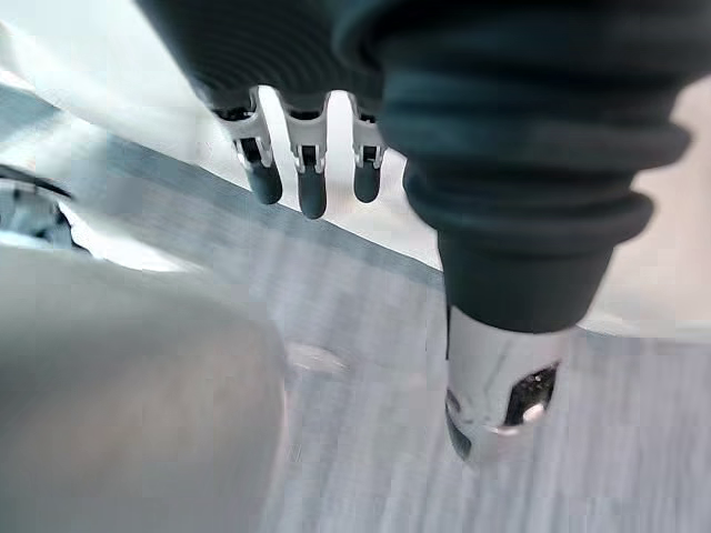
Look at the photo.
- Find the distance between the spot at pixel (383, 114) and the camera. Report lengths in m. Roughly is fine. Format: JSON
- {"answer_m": 0.06}
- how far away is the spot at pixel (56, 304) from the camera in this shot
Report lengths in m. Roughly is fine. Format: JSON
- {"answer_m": 0.17}
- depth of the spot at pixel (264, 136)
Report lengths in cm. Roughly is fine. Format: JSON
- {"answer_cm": 16}
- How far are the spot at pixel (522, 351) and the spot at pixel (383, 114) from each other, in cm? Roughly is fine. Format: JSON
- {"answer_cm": 6}
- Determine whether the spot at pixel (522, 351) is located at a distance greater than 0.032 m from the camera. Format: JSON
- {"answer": true}
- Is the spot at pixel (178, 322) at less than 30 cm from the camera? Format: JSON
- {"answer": true}
